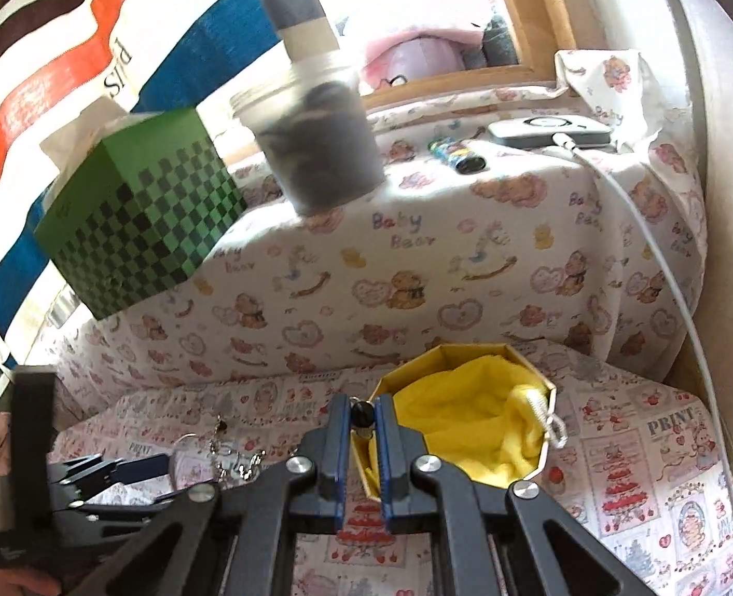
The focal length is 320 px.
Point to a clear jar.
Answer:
(318, 152)

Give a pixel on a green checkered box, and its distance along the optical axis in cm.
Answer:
(141,215), 17.9 cm

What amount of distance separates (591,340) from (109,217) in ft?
1.32

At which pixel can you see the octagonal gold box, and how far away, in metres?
[546, 386], 0.152 metres

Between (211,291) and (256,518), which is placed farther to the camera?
(211,291)

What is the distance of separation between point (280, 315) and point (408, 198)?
14.1 centimetres

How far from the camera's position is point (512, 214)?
18.0 cm

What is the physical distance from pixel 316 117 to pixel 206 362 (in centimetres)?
27.0

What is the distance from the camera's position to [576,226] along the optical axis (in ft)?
0.59

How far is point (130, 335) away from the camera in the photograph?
297 millimetres

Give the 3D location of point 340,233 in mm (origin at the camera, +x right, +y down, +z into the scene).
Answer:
(-17, -42, 204)

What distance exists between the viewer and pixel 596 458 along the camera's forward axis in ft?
0.49

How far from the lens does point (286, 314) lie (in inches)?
10.10

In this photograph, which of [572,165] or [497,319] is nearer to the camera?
[572,165]

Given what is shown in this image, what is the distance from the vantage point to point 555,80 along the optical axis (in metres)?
0.23

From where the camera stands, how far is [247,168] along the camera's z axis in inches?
11.46

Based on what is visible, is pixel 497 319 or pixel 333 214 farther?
pixel 497 319

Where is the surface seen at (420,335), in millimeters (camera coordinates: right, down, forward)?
(45, 30, 259)

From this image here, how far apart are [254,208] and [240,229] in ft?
0.15

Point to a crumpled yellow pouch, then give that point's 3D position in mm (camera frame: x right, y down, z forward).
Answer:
[468, 417], at (68, 78, 192)

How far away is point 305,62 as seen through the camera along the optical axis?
0.15 m
